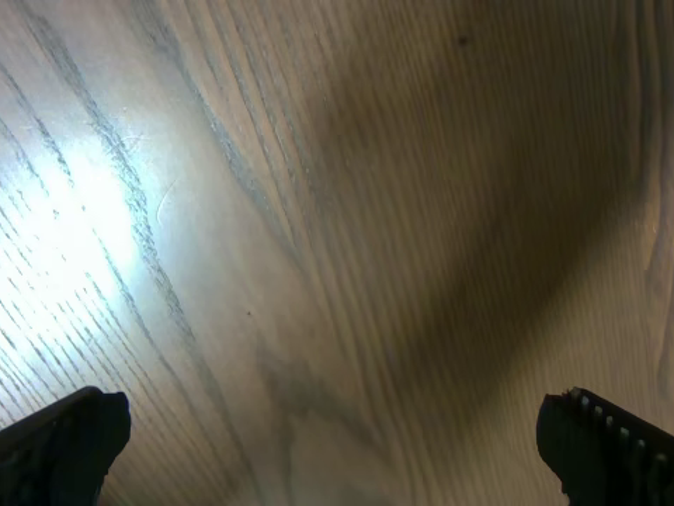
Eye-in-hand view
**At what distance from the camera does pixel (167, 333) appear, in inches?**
9.2 inches

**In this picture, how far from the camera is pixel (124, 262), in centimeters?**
21.8 centimeters

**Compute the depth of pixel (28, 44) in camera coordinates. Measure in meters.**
0.182 meters

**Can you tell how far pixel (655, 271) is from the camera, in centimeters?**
26.6 centimeters

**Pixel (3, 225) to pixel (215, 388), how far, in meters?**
0.129 meters

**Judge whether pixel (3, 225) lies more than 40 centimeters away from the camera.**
no

